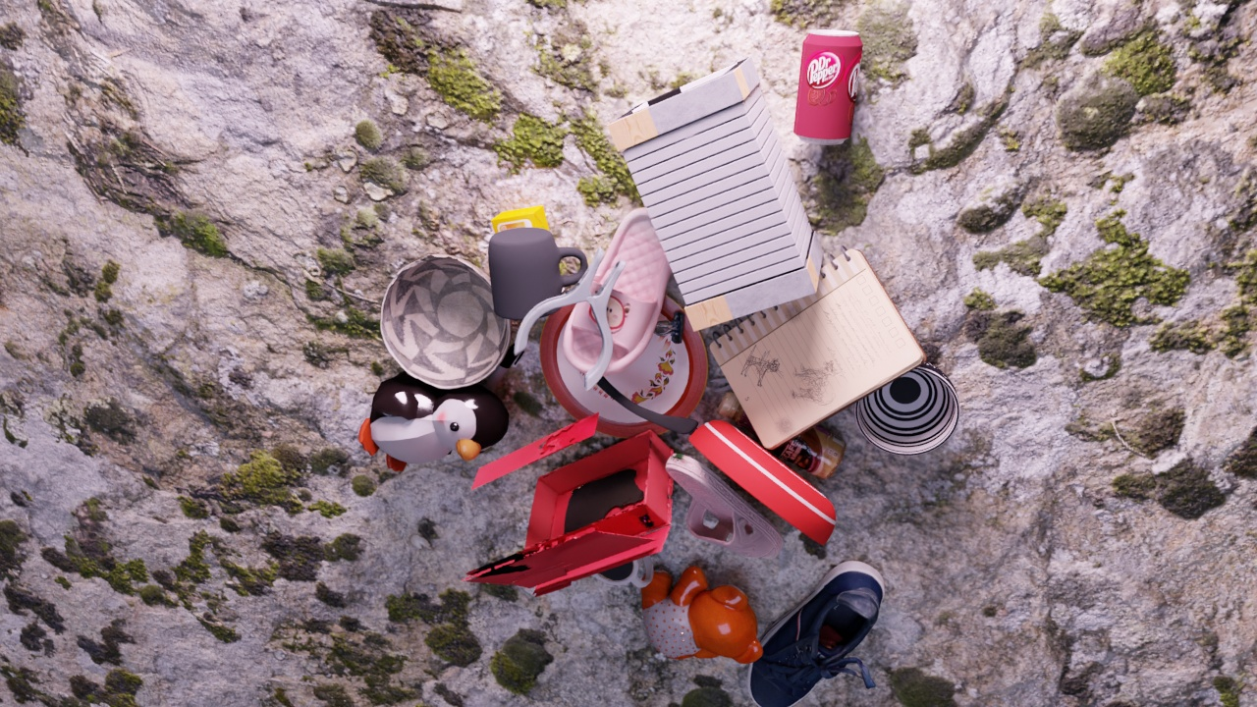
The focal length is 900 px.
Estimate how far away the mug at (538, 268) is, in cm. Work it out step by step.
Opposite edges: (488, 268), (587, 268)
Physical size ≈ 12.1 cm
Apparent size = 587 − 488 = 99 px
Distance from the camera = focal length × physical size / apparent size = 900 × 12.1 / 99 = 110.0 cm
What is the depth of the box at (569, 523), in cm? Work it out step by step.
Opposite edges: (465, 576), (672, 496)
Physical size ≈ 28.3 cm
Apparent size = √((672 − 465)² + (576 − 496)²) = 222 px
Distance from the camera = focal length × physical size / apparent size = 900 × 28.3 / 222 = 114.7 cm
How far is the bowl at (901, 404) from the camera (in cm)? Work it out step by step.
Opposite edges: (868, 439), (955, 388)
Physical size ≈ 12.4 cm
Apparent size = √((955 − 868)² + (439 − 388)²) = 101 px
Distance from the camera = focal length × physical size / apparent size = 900 × 12.4 / 101 = 110.5 cm
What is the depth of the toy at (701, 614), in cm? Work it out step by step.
Opposite edges: (643, 618), (756, 618)
Physical size ≈ 16.4 cm
Apparent size = 756 − 643 = 113 px
Distance from the camera = focal length × physical size / apparent size = 900 × 16.4 / 113 = 130.6 cm
